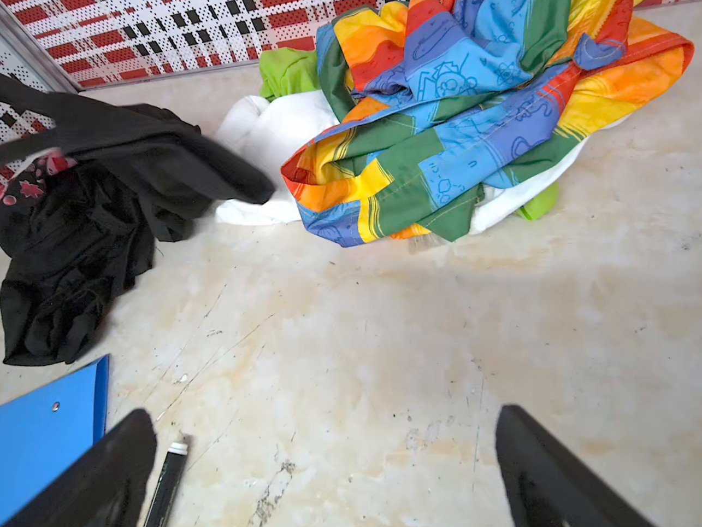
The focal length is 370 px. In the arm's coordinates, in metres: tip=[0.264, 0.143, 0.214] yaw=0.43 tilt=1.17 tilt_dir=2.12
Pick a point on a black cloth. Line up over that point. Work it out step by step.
Black cloth: at (70, 255)
Going straight down, the gripper lands at: (407, 498)
Error right in the image ≈ -0.315 m
Error up in the image ≈ 0.199 m
Image right, in the arm's axes = (cos(yaw), sin(yaw)) = (cos(0.43), sin(0.43)) = (0.909, 0.417)
Image up, in the arm's axes = (-sin(yaw), cos(yaw)) = (-0.417, 0.909)
Move = error right × image right + error up × image up = -0.315 × (0.909, 0.417) + 0.199 × (-0.417, 0.909) = (-0.369, 0.050) m
Target = tip + move = (0.264, 0.143) + (-0.369, 0.050) = (-0.105, 0.193) m
Length of the move = √((-0.369)² + 0.050²) = 0.372 m
Lined up already (within 0.02 m)? 0.372 ≥ 0.02, so no
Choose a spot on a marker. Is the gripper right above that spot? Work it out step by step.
Marker: at (162, 493)
Going straight down, the gripper lands at: (407, 498)
Error right in the image ≈ -0.185 m
Error up in the image ≈ 0.008 m
Image right, in the arm's axes = (cos(yaw), sin(yaw)) = (cos(0.43), sin(0.43)) = (0.909, 0.417)
Image up, in the arm's axes = (-sin(yaw), cos(yaw)) = (-0.417, 0.909)
Move = error right × image right + error up × image up = -0.185 × (0.909, 0.417) + 0.008 × (-0.417, 0.909) = (-0.172, -0.070) m
Target = tip + move = (0.264, 0.143) + (-0.172, -0.070) = (0.092, 0.073) m
Length of the move = √((-0.172)² + (-0.070)²) = 0.186 m
Lined up (within 0.02 m)? 0.186 ≥ 0.02, so no
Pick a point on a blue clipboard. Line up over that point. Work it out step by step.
Blue clipboard: at (7, 469)
Going straight down, the gripper lands at: (407, 498)
Error right in the image ≈ -0.345 m
Error up in the image ≈ 0.027 m
Image right, in the arm's axes = (cos(yaw), sin(yaw)) = (cos(0.43), sin(0.43)) = (0.909, 0.417)
Image up, in the arm's axes = (-sin(yaw), cos(yaw)) = (-0.417, 0.909)
Move = error right × image right + error up × image up = -0.345 × (0.909, 0.417) + 0.027 × (-0.417, 0.909) = (-0.325, -0.119) m
Target = tip + move = (0.264, 0.143) + (-0.325, -0.119) = (-0.061, 0.024) m
Length of the move = √((-0.325)² + (-0.119)²) = 0.346 m
Lined up already (within 0.02 m)? 0.346 ≥ 0.02, so no
